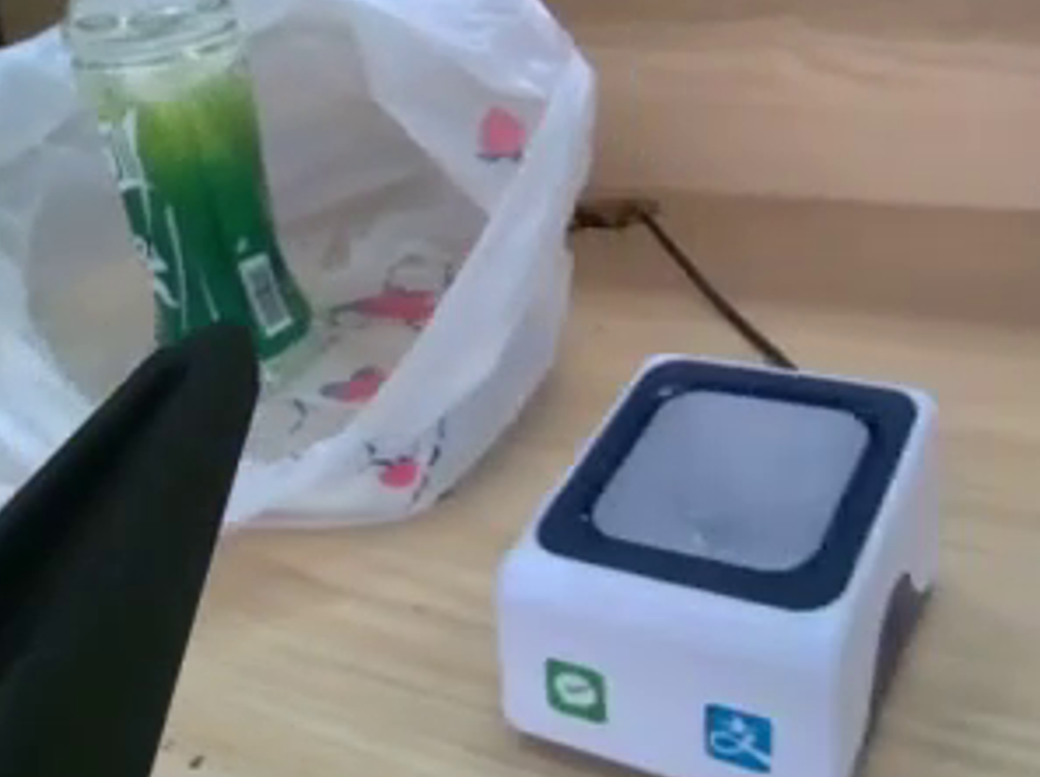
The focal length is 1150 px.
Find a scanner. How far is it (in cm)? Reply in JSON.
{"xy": [719, 589], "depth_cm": 28.3}
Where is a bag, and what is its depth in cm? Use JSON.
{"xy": [418, 222], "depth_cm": 61.4}
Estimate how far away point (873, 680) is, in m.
0.30
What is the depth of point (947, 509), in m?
0.40
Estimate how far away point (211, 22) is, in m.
0.45
